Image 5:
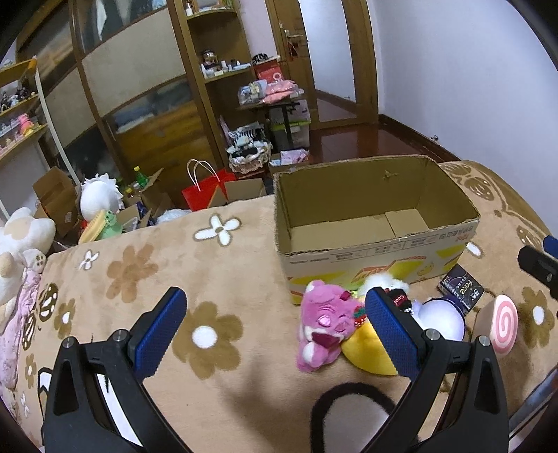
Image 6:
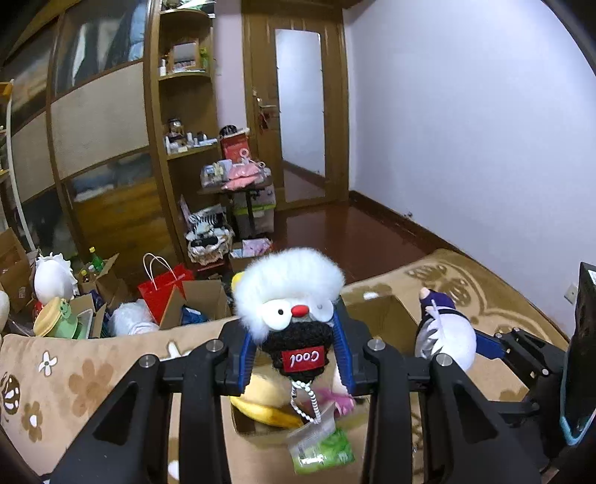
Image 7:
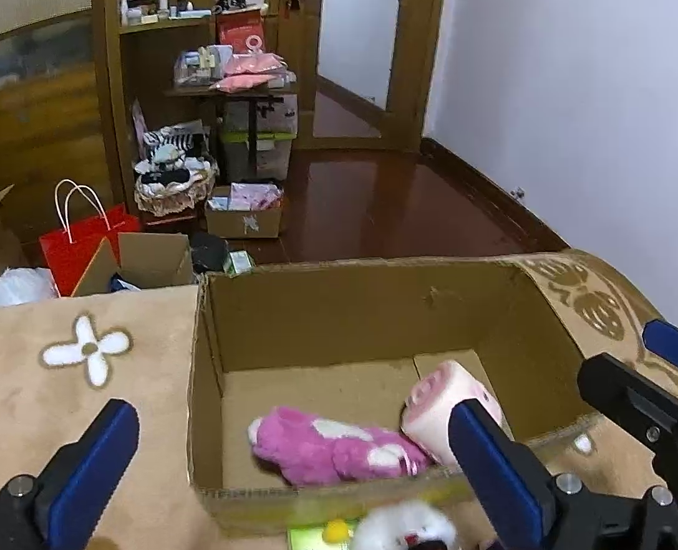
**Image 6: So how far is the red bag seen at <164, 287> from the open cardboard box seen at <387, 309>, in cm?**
75.5

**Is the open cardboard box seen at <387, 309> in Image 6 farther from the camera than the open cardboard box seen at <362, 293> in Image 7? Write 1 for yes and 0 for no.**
1

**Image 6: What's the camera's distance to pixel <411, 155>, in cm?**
137.2

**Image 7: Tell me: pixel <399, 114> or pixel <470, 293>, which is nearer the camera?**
pixel <470, 293>

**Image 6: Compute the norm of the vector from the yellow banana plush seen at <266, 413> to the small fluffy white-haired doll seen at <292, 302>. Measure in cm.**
14.6

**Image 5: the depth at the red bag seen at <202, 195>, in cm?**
83.1

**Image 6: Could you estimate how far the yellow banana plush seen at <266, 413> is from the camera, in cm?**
16.1

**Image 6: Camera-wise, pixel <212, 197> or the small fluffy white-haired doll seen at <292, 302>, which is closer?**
small fluffy white-haired doll seen at <292, 302>

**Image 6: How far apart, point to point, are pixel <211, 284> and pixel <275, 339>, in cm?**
77.6

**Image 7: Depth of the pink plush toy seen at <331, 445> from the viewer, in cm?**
21.3

